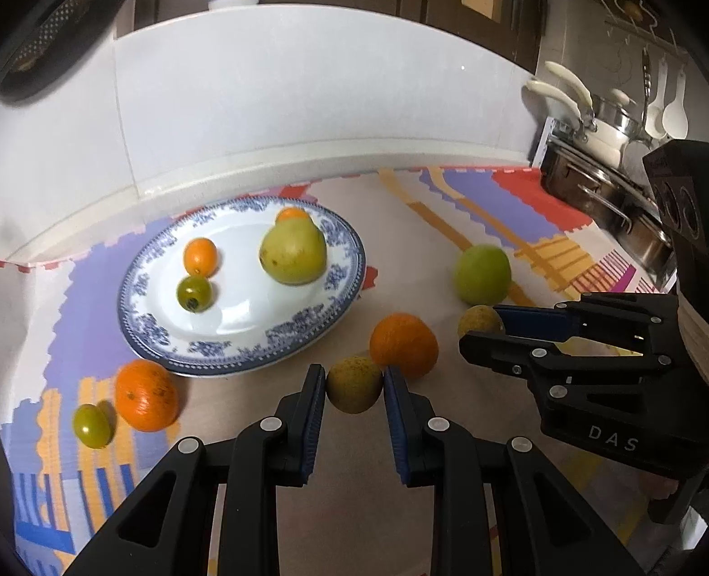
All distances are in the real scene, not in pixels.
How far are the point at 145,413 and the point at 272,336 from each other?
0.306 feet

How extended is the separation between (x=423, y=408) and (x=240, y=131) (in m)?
0.321

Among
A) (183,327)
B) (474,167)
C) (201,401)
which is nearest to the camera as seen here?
(201,401)

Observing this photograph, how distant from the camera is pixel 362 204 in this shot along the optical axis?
31.4 centimetres

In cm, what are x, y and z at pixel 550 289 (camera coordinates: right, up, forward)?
(20.7, 0.1, 24.1)

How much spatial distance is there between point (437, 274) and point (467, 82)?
1.124ft

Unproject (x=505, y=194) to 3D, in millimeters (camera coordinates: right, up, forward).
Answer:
(257, 162, 405)

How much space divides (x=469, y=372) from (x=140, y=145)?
381 mm

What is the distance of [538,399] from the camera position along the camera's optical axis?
0.082 metres

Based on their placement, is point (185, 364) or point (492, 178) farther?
point (492, 178)

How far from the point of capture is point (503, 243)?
0.292 metres

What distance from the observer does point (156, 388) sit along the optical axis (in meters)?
0.113

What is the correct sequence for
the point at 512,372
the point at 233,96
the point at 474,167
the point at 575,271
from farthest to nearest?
the point at 474,167 > the point at 575,271 > the point at 233,96 > the point at 512,372

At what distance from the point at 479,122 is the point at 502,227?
22.2 cm

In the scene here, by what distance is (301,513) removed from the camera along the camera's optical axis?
4.02 inches

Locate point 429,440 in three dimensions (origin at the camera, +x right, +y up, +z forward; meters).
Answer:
(0.023, -0.045, 0.072)

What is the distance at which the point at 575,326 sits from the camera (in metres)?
0.118

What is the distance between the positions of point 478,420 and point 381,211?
0.239 metres

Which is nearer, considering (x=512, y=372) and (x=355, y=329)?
(x=512, y=372)

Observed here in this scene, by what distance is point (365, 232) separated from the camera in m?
0.276

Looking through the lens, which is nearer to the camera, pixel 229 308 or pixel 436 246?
pixel 229 308

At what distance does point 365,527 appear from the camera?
99mm

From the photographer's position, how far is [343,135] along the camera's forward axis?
324mm
